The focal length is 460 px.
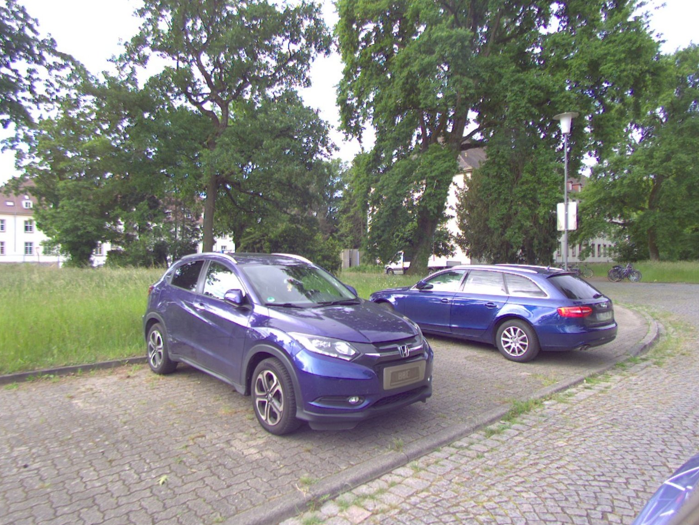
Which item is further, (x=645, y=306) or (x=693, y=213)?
(x=693, y=213)

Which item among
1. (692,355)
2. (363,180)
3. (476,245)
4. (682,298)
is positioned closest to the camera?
(692,355)

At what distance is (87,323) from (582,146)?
31031 mm

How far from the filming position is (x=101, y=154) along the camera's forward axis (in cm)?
2136

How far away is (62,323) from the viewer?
650 cm

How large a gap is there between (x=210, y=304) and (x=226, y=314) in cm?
38

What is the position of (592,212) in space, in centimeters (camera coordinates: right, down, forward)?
(2810, -567, 5570)

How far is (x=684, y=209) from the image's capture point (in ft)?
155

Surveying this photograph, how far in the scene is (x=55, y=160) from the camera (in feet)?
140

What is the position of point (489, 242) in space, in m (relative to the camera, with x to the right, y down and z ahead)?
(12.68, -1.75, 42.74)

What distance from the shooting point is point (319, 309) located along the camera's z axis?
4364 mm

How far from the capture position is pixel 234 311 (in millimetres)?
4628

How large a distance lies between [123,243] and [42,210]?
31.4 ft

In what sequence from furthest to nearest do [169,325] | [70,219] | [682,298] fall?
[70,219], [682,298], [169,325]

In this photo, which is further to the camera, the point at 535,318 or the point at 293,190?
the point at 293,190

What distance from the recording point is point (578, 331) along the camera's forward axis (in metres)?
6.87

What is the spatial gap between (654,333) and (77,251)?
45826 millimetres

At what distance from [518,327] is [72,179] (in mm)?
51849

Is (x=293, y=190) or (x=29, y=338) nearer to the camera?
(x=29, y=338)

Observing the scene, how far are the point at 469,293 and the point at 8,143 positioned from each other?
50.6 metres

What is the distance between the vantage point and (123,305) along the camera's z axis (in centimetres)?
752

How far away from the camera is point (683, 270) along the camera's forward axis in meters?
32.2

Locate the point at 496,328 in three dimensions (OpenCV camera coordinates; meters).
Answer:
(2.38, 1.03, 7.69)
